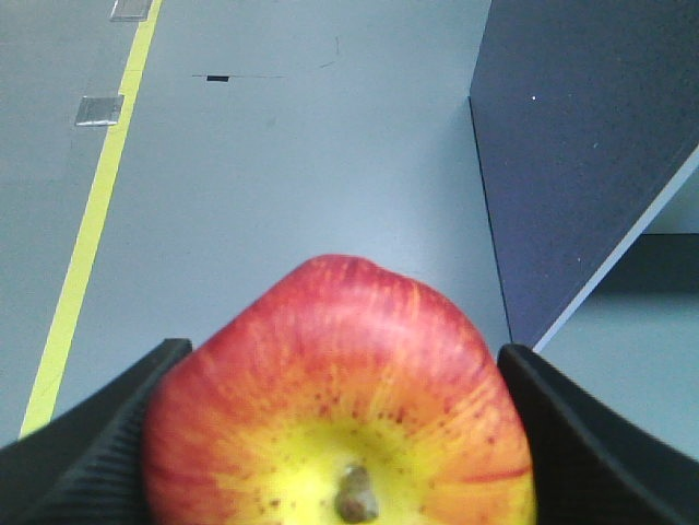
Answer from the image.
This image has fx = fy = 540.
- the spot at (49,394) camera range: 43.8 inches
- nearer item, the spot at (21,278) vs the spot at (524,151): the spot at (524,151)
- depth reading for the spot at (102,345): 45.9 inches
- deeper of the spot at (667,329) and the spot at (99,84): the spot at (99,84)
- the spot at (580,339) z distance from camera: 45.2 inches
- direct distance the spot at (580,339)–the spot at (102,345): 40.1 inches
